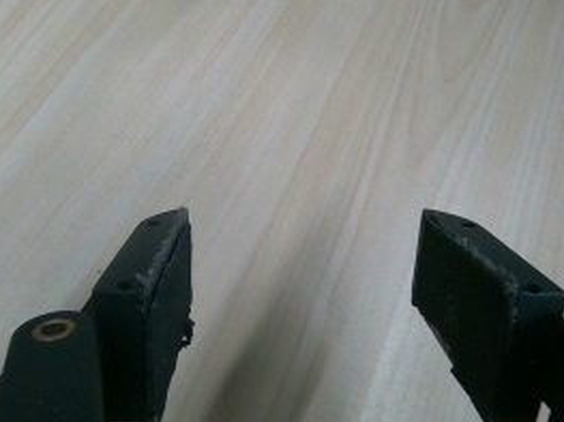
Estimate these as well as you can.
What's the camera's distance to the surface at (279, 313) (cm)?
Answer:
~14 cm
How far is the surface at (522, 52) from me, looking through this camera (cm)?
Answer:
~19 cm
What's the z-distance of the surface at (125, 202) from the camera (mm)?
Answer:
~139 mm
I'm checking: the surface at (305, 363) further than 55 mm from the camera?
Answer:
yes
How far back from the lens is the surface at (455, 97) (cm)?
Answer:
~18 cm
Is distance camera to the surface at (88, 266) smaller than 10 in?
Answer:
yes
